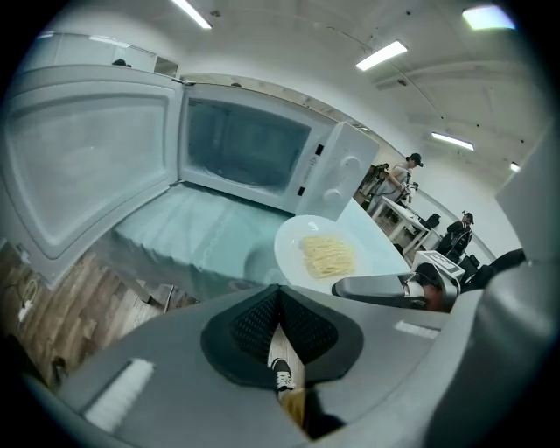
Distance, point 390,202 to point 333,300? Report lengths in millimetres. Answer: 2324 mm
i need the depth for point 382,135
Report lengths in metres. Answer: 2.893 m
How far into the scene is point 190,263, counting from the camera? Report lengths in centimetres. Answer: 17.2 cm
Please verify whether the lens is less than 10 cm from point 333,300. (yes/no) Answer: Yes
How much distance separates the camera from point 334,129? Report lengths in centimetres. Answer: 21.7 cm
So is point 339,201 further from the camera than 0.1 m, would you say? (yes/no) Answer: Yes
